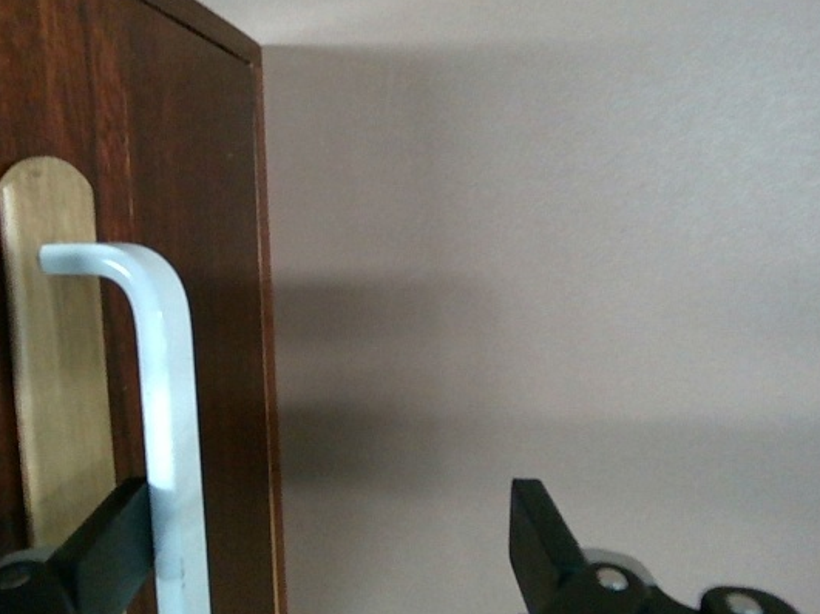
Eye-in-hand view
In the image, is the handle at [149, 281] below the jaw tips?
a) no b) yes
a

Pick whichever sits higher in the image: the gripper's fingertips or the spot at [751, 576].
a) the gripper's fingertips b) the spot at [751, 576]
a

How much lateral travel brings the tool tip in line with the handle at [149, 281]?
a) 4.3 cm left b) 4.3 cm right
a

